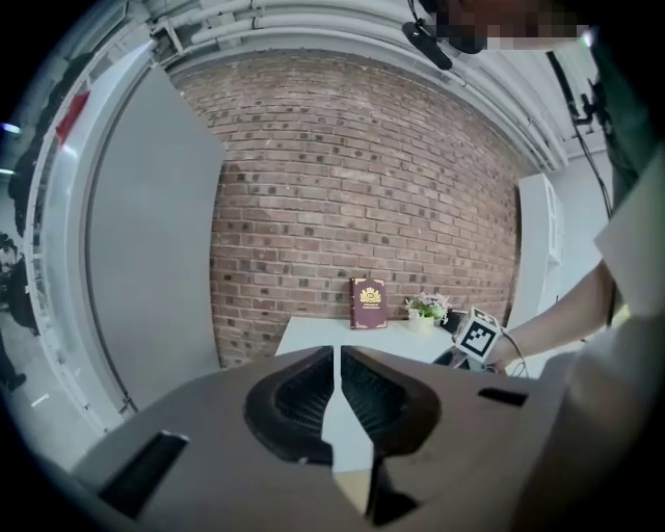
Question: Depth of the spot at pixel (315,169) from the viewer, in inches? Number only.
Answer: 25.9

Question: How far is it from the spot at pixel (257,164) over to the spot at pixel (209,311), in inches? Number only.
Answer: 28.1

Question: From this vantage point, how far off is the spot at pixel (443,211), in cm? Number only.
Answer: 75.9

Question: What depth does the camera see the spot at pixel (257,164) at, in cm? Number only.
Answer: 62.1

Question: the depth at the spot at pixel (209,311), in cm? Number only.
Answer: 57.7

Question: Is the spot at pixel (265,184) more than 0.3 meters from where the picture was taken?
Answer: yes

